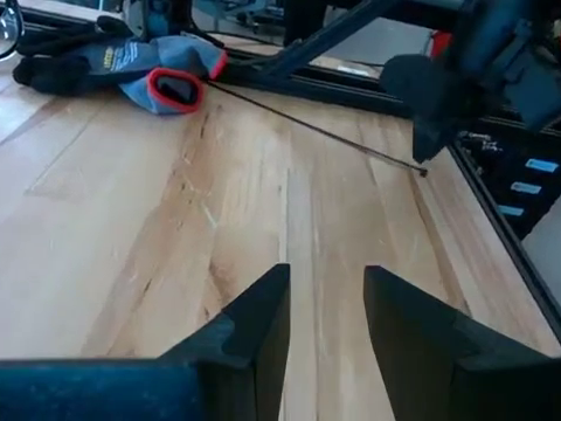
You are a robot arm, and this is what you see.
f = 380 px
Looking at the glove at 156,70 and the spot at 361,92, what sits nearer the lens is the glove at 156,70.
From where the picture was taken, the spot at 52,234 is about 25.8 cm away.
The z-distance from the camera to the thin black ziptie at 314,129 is 43.8 cm.
